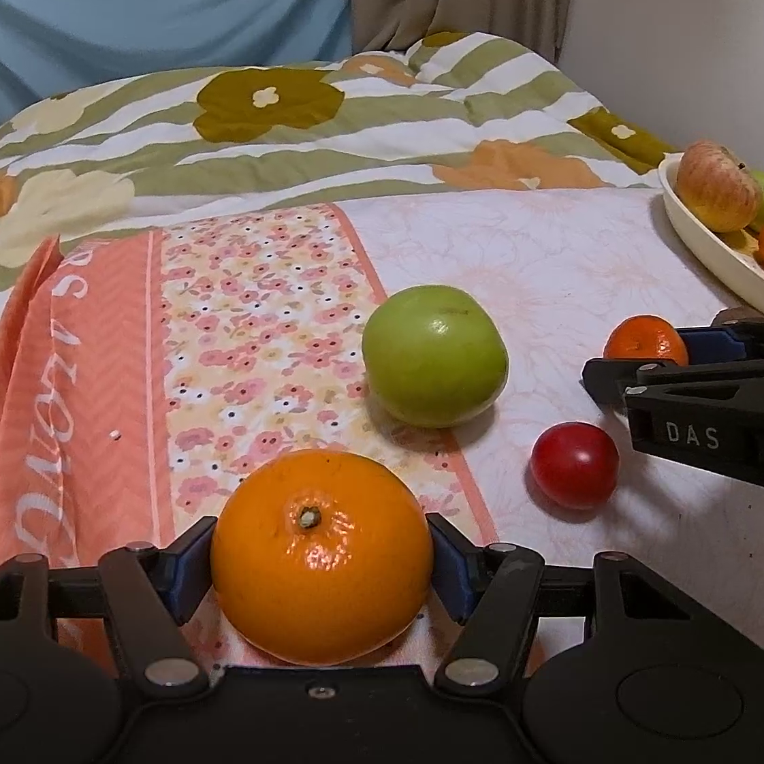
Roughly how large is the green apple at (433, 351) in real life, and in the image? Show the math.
True size ≈ 5.0 cm
Endpoints: (417, 287), (452, 425)
Apparent size = √((452 − 417)² + (425 − 287)²) = 142 px
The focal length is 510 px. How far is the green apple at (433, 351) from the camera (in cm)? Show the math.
Distance from the camera = focal length × true size ÷ apparent size = 510 × 5.0 ÷ 142 = 18.0 cm
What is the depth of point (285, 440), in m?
0.193
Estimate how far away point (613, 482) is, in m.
0.158
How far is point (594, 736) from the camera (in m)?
0.044
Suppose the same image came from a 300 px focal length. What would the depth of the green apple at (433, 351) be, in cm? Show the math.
Distance from the camera = focal length × true size ÷ apparent size = 300 × 5.0 ÷ 142 = 10.6 cm
